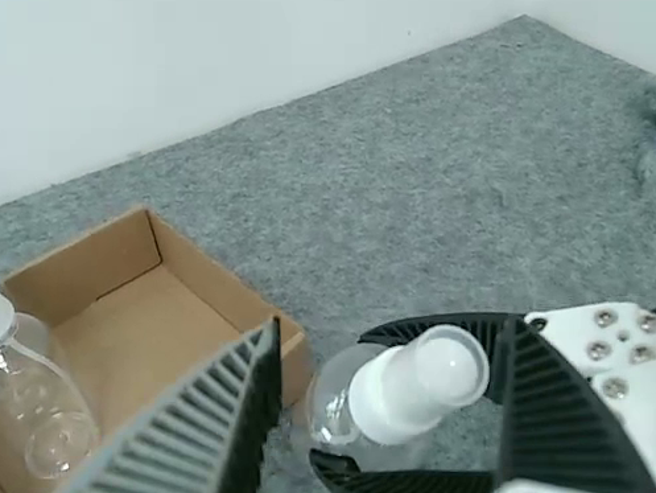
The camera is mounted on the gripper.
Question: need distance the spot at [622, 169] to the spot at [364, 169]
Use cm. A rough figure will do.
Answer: 26 centimetres.

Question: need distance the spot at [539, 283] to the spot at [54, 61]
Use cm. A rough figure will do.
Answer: 46 centimetres.

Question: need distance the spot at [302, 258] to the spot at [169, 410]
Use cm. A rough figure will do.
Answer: 42 centimetres.

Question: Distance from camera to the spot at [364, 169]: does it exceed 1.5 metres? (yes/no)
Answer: No.

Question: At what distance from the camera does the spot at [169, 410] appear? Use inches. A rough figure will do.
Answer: 4 inches.

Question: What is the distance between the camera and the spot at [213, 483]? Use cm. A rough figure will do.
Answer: 8 centimetres.

